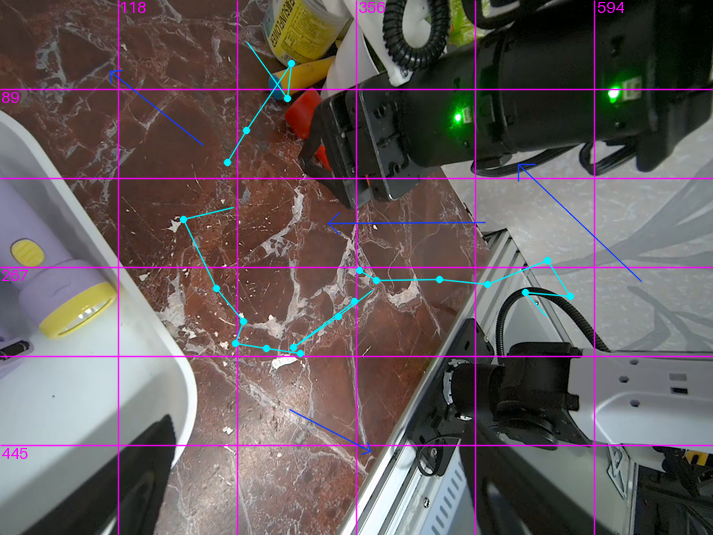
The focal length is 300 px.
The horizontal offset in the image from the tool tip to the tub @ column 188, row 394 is 3.3 inches left.
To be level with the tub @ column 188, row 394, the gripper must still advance 3.0 inches.
